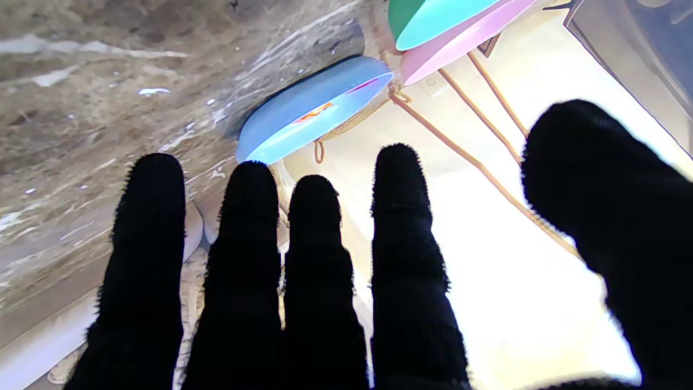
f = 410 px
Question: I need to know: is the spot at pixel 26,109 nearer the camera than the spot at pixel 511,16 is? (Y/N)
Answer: Y

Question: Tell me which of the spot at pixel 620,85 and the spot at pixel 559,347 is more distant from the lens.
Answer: the spot at pixel 620,85

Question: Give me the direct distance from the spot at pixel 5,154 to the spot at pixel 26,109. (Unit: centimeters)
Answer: 3 centimetres

